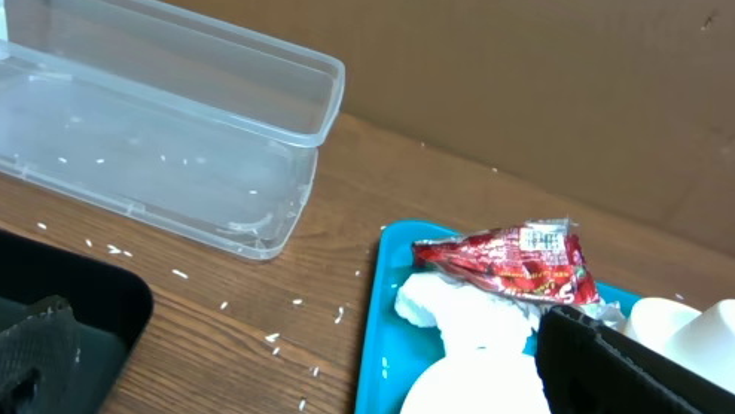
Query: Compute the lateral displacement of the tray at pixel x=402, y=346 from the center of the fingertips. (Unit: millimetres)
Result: right by 62 mm
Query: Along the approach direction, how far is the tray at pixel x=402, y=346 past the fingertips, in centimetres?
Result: approximately 15.8 cm
